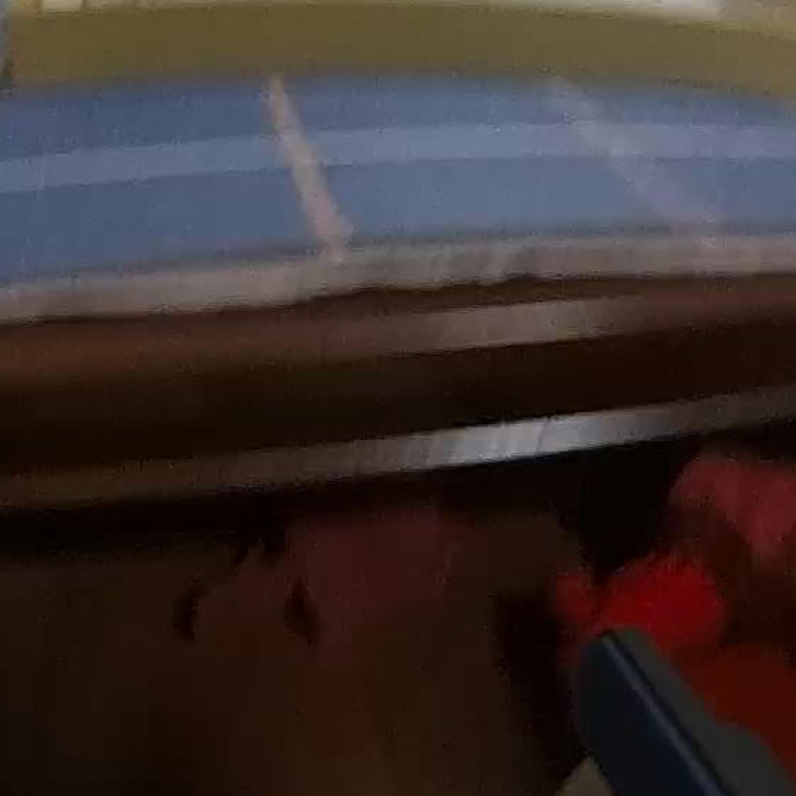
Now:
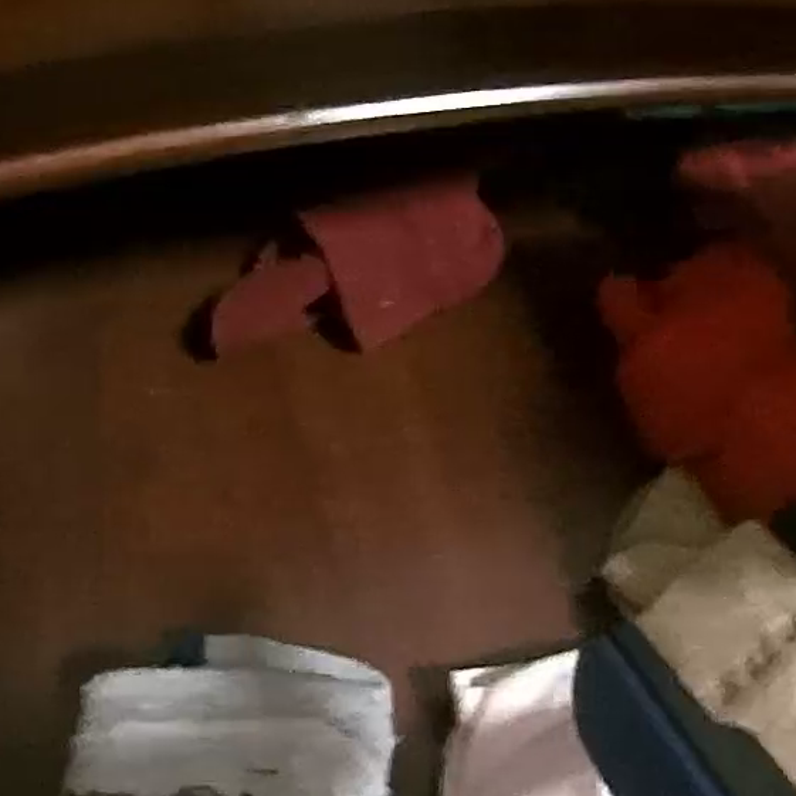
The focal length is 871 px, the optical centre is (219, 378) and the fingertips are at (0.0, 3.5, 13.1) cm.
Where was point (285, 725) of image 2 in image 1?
out of view
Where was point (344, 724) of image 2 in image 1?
out of view
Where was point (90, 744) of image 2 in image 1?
out of view
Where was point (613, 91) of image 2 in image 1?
[526, 448]
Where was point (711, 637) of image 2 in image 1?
out of view
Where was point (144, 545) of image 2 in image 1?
[117, 784]
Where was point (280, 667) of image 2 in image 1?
out of view
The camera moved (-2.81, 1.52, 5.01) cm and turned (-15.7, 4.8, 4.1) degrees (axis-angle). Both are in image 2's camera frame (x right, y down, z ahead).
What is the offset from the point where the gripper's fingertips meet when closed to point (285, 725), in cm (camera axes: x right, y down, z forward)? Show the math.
Same point in image 1: out of view, so can't triangulate
Depth by eye ≈ 17.7 cm
Right of the camera ≈ 1.4 cm
Down from the camera ≈ 7.5 cm
Offset = (right, down, depth) - fingertips = (1.4, 7.5, 17.7) - (0.0, 3.5, 13.1) = (1.4, 4.0, 4.6) cm
Between the fingers? no
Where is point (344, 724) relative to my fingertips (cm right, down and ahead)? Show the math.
Same point in image 1: out of view, so can't triangulate
Depth by eye ≈ 18.0 cm
Right of the camera ≈ 2.8 cm
Down from the camera ≈ 7.6 cm
Offset = (right, down, depth) - fingertips = (2.8, 7.6, 18.0) - (0.0, 3.5, 13.1) = (2.8, 4.1, 4.9) cm
Between the fingers? no
